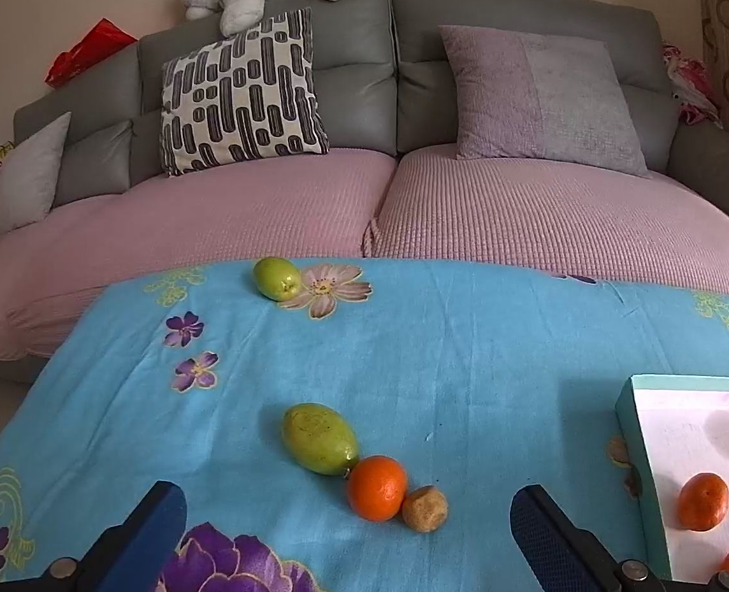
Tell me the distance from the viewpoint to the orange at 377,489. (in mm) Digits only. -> 180
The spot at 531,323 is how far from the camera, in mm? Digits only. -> 306
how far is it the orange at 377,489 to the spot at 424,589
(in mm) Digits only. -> 59
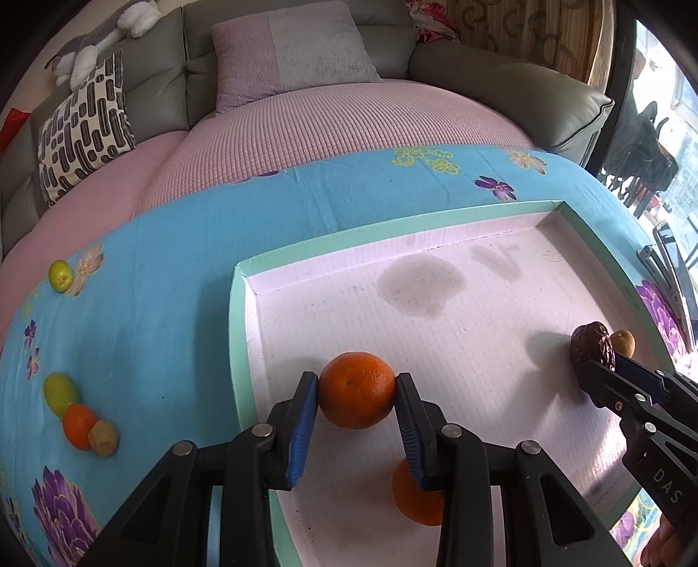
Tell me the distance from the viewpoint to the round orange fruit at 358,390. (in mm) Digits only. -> 102
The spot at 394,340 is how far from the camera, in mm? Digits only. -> 149
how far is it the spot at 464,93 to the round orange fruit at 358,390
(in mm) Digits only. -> 736
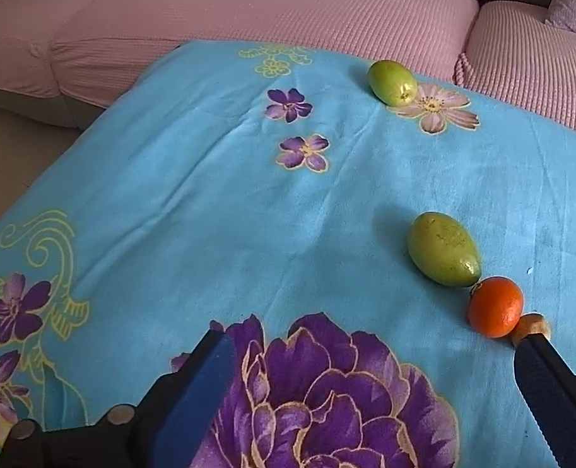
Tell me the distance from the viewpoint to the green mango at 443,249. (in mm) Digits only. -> 209
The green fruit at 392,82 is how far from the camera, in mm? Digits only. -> 316
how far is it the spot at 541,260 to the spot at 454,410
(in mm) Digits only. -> 130
